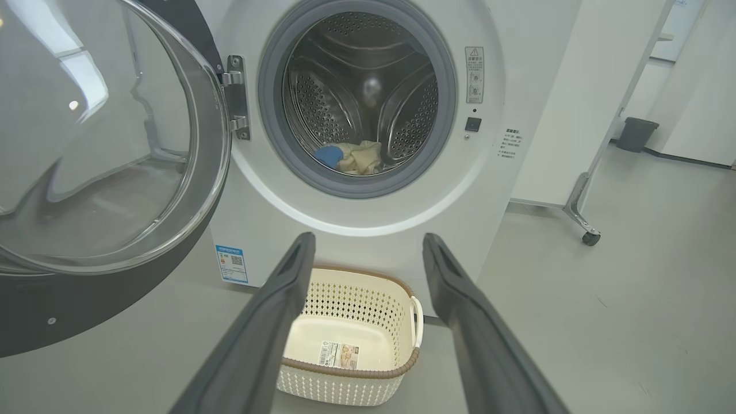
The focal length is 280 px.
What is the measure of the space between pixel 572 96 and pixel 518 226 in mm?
510

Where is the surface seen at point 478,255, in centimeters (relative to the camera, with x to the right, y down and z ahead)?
(22.1, 11.2, 57.4)

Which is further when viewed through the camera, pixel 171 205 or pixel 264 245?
pixel 264 245

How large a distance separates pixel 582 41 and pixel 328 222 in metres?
1.02

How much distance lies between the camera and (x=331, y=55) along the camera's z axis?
2.357ft

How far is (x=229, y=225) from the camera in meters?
0.59

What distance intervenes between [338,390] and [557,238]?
1.01 metres

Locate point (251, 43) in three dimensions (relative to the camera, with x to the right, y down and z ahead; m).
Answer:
(-0.181, -0.240, 0.427)

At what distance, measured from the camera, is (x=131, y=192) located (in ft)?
1.08

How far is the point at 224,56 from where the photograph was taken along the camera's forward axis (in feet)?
1.42

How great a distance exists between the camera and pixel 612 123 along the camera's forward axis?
3.348 ft

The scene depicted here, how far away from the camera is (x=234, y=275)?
664 millimetres

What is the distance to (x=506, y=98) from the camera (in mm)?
426

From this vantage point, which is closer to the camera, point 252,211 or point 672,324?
point 252,211

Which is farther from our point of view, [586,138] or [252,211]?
[586,138]

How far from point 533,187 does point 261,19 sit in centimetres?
117.0

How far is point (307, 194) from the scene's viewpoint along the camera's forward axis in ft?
1.84

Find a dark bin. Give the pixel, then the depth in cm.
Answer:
(635, 133), 259.5 cm
